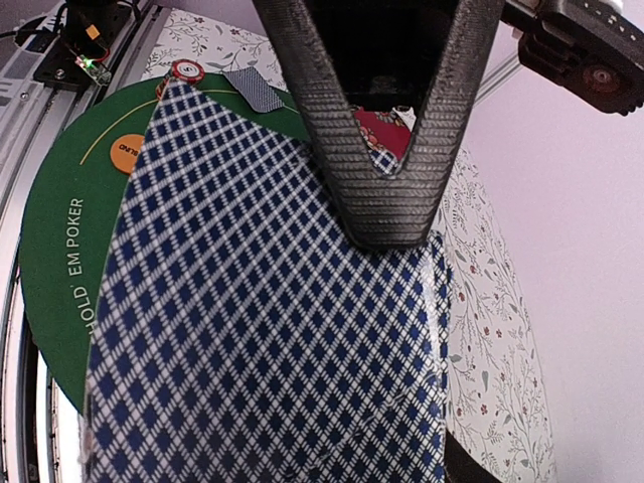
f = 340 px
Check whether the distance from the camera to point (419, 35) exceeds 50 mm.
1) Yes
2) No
1

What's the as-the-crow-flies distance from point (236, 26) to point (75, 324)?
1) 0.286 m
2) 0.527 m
2

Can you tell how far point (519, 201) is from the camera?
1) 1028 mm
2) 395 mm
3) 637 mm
3

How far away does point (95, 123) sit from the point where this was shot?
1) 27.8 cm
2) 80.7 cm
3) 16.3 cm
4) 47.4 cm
1

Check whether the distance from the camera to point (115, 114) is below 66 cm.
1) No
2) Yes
2

